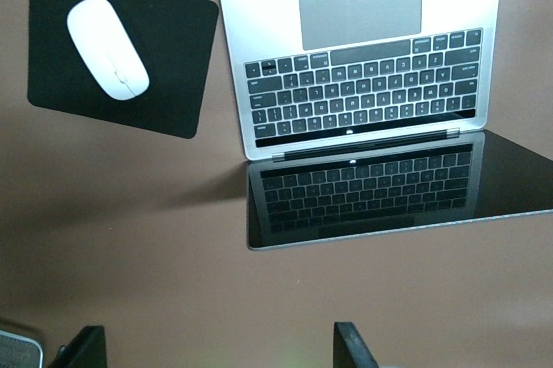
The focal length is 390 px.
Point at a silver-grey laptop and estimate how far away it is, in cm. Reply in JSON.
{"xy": [361, 49], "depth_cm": 44.2}
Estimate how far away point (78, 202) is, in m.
0.52
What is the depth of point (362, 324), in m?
0.61
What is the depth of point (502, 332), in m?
0.62
